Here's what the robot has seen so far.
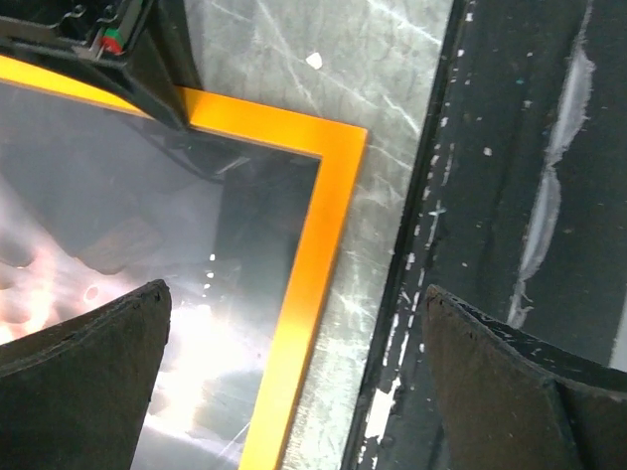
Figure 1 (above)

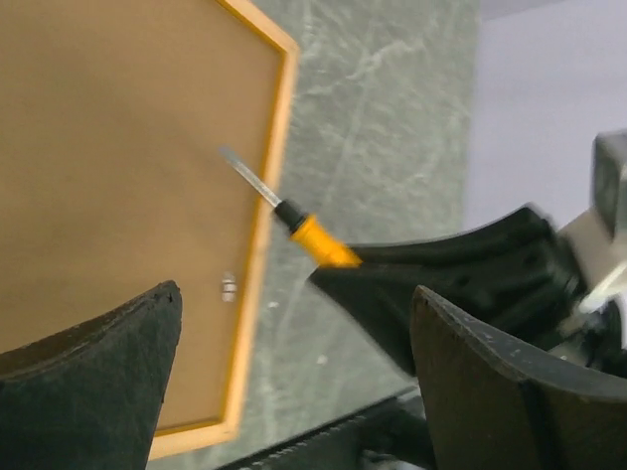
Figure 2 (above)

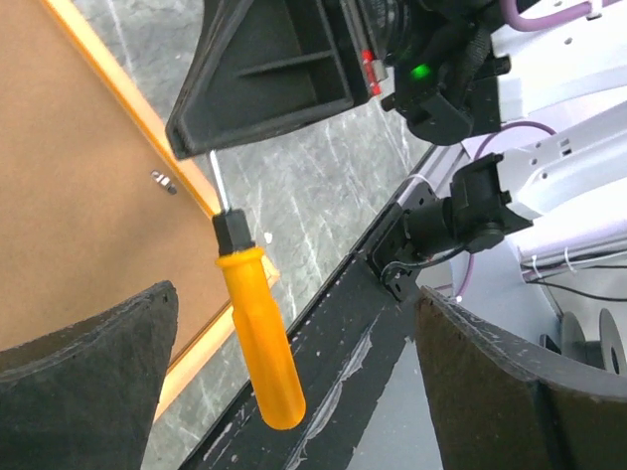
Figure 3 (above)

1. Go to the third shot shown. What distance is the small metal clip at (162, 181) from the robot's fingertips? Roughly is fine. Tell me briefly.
Around 22 centimetres to the small metal clip at (162, 181).
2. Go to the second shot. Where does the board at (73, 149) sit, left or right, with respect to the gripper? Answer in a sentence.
I'm going with left.
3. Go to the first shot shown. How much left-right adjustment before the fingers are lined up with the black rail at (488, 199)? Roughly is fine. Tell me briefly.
Close to 10 centimetres to the right.
